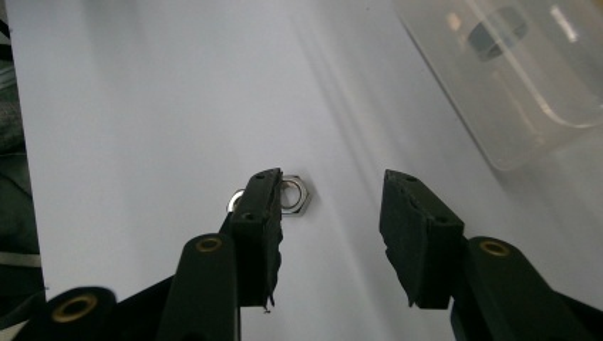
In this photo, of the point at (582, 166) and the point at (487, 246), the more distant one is the point at (582, 166).
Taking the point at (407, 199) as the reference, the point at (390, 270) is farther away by 8 centimetres.
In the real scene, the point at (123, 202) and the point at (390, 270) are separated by 16 centimetres, point to point.
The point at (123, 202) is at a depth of 19 centimetres.
